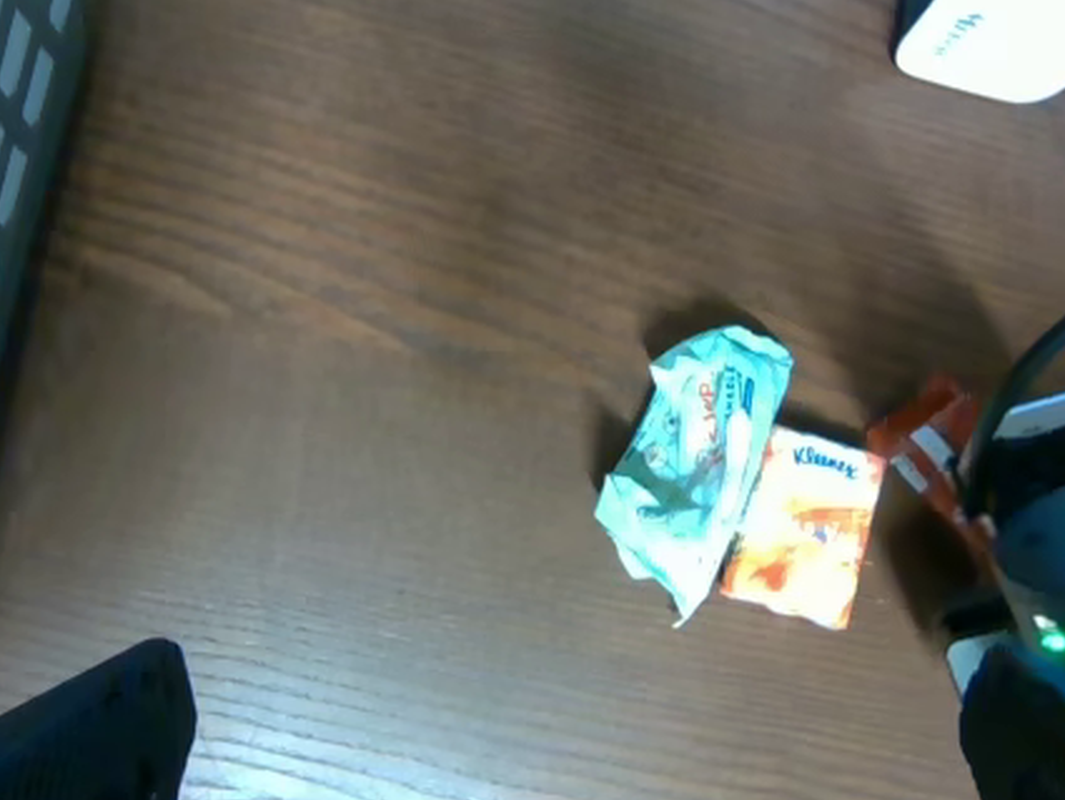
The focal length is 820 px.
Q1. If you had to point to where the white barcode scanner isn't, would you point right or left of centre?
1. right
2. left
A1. 2. left

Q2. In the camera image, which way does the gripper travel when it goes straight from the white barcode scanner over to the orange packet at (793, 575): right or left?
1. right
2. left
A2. 2. left

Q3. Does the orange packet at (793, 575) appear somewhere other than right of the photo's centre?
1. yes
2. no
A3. 2. no

